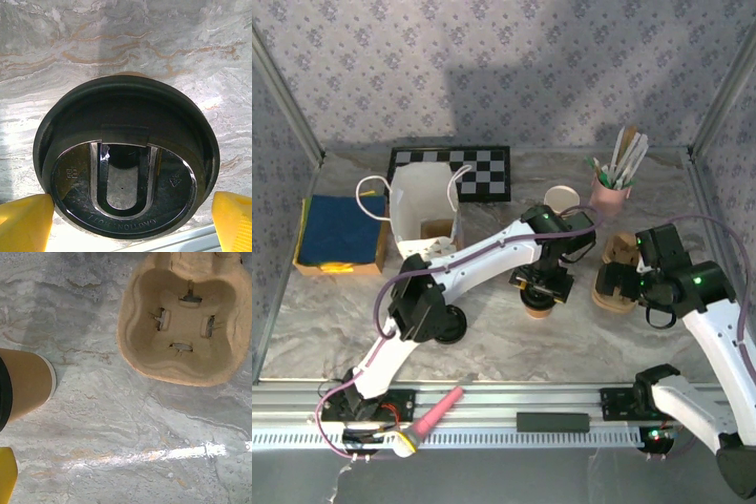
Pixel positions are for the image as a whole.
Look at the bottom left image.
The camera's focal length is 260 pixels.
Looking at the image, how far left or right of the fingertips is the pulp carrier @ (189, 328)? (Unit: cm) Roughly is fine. Right: 5 centimeters
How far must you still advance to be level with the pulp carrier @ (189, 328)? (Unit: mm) 163 millimeters
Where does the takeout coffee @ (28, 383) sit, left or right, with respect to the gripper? Left
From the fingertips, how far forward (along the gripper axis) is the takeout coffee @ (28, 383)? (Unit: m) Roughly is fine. 0.13 meters
